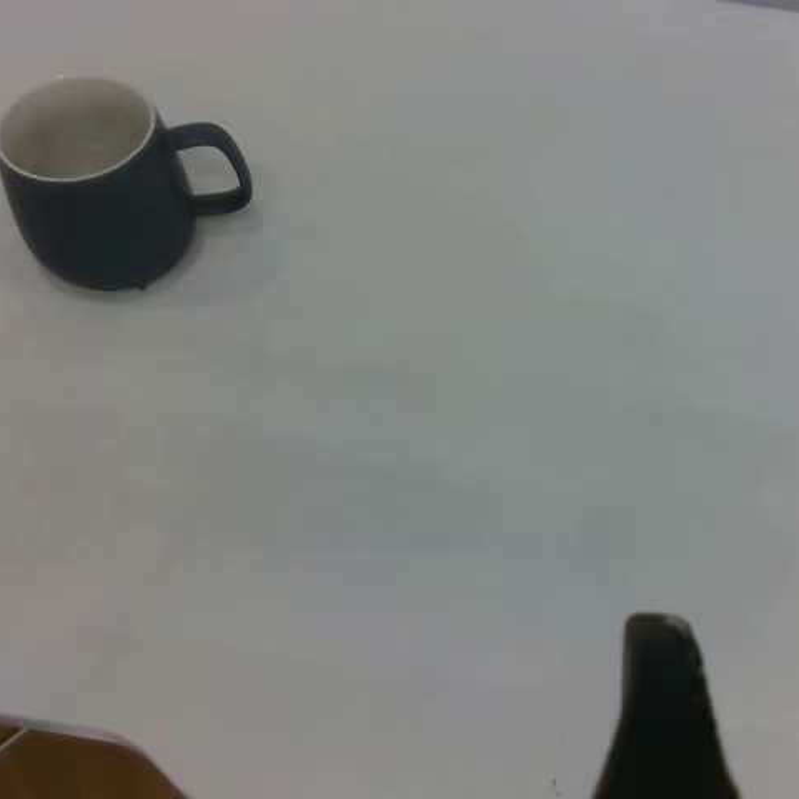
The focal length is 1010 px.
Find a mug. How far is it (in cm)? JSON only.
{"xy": [105, 207], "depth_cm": 50.9}
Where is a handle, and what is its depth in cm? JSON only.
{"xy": [200, 133], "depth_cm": 53.6}
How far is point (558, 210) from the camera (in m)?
0.607
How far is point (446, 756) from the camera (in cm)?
44.3
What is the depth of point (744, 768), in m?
0.445
